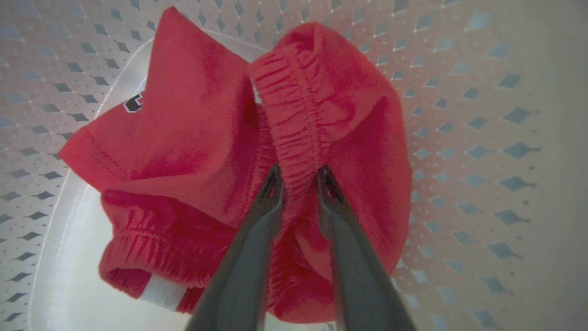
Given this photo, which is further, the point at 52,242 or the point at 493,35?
the point at 52,242

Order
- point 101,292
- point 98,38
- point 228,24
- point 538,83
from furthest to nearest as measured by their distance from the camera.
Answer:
point 101,292
point 228,24
point 98,38
point 538,83

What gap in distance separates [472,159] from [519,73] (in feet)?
0.132

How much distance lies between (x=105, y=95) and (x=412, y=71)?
0.550ft

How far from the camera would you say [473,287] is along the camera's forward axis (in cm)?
9.8

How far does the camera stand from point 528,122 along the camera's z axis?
8.4 cm

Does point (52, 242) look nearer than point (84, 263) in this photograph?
Yes

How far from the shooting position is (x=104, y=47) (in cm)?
10.9

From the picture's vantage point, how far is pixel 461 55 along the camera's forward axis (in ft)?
0.310

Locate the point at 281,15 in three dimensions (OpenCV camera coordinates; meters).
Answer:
(-0.006, -0.075, 0.116)

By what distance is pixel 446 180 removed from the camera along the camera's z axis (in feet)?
0.378

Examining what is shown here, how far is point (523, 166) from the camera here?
0.087 meters

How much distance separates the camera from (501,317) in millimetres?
85

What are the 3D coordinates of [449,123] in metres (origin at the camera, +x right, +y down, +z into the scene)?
(0.079, -0.018, 0.112)

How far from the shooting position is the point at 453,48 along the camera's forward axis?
0.311 ft

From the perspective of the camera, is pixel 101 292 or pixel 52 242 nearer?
pixel 52 242

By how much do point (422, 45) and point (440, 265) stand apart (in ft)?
0.357

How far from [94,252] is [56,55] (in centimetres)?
12.6

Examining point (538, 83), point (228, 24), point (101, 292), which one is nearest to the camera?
point (538, 83)

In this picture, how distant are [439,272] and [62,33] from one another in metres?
0.208

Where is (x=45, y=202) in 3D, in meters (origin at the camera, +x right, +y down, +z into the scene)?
(-0.134, 0.024, 0.114)

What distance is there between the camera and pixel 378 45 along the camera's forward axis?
0.112m
